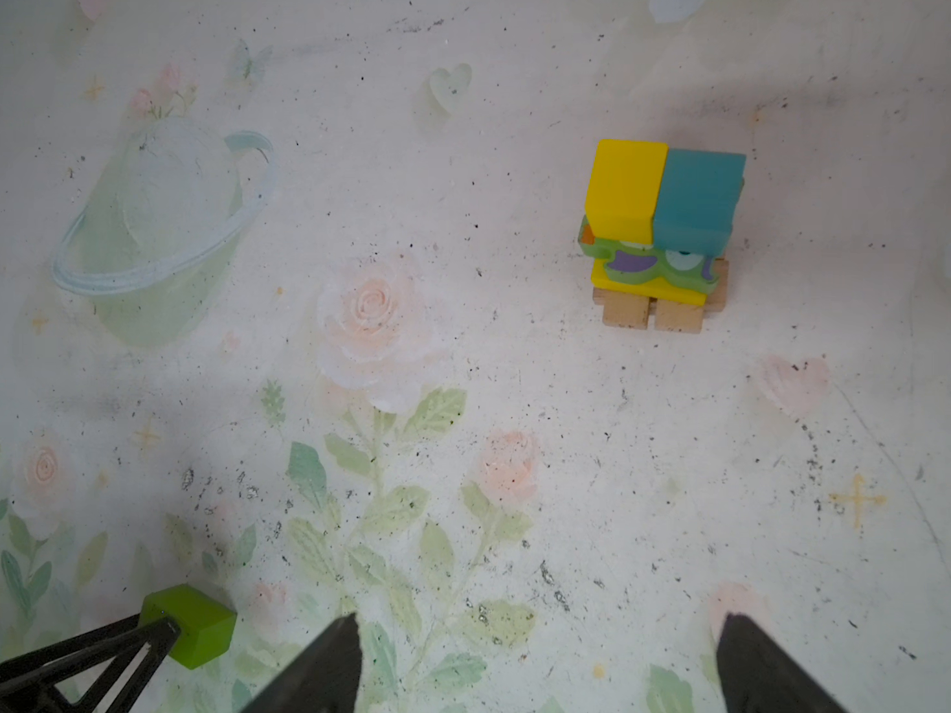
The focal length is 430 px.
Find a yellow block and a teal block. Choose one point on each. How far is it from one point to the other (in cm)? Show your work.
Yellow block: at (623, 190), depth ~ 18.2 cm
Teal block: at (701, 184), depth ~ 17.4 cm
Difference across the image ~ 3.0 cm
Depth difference = 18.2 - 17.4 = 0.8 cm
Straight-line distance = sqrt(difference across the image**2 + depth difference**2) = sqrt(3.0**2 + 0.8**2) = 3.1 cm
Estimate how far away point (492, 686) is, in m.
0.28
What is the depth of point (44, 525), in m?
0.41
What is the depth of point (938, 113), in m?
0.23
